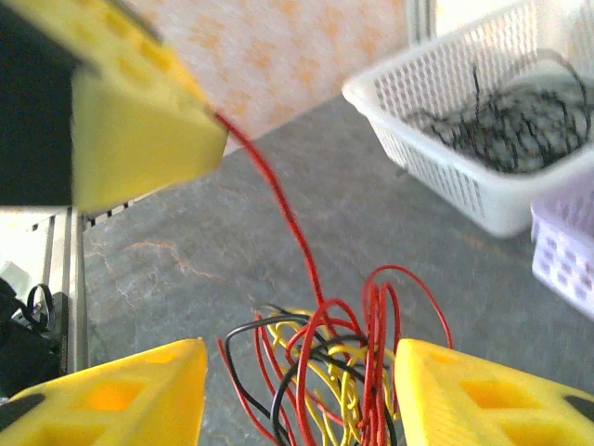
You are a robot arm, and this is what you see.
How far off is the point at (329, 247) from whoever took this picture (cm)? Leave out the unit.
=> 39.7
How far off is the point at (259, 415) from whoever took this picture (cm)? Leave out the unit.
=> 29.2
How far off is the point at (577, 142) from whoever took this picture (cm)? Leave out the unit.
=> 37.9
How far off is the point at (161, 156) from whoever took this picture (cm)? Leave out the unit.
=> 9.2
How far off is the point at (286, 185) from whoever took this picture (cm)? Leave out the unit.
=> 49.5
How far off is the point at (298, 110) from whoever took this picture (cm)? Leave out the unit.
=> 70.9
